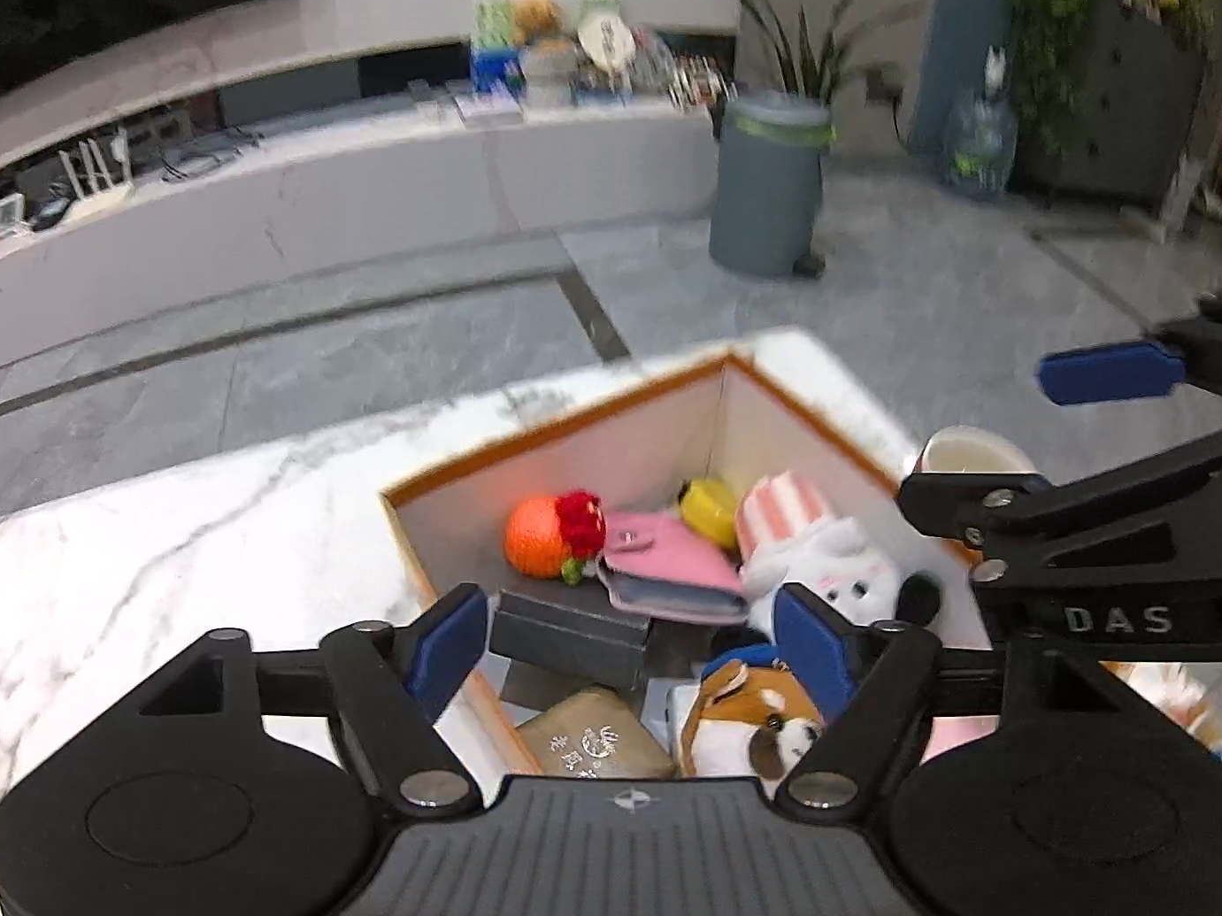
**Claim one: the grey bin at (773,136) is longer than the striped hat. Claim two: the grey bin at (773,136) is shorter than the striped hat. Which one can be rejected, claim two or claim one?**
Claim two

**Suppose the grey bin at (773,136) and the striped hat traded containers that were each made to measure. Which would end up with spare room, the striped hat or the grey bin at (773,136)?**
The striped hat

